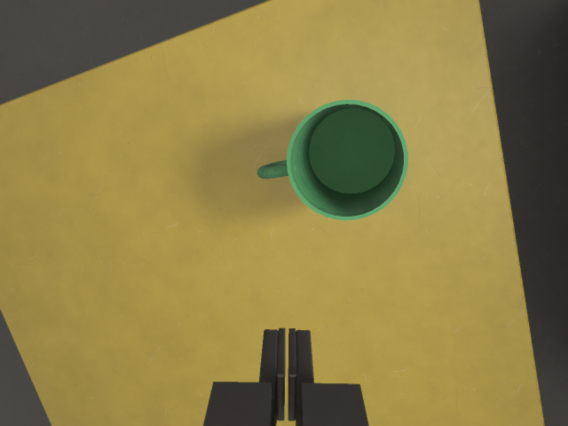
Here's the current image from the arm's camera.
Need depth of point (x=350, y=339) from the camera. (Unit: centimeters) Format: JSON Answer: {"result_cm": 41.4}
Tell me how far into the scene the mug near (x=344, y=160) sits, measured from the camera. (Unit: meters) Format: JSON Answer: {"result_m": 0.363}
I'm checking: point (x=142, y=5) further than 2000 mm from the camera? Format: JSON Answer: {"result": false}
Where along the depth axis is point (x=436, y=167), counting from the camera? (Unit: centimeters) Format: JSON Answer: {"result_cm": 35.0}
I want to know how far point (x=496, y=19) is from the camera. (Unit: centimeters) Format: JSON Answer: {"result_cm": 81.6}
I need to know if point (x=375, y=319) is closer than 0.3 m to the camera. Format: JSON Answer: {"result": false}
